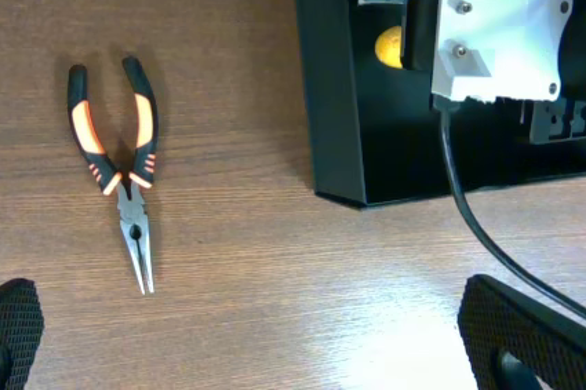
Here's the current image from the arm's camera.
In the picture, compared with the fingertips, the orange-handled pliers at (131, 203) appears higher.
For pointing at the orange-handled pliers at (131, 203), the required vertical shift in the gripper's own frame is down.
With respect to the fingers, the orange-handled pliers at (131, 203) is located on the left.
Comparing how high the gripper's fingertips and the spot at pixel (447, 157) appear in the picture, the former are lower.
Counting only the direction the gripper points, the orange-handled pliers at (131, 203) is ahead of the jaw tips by 18.7 cm.
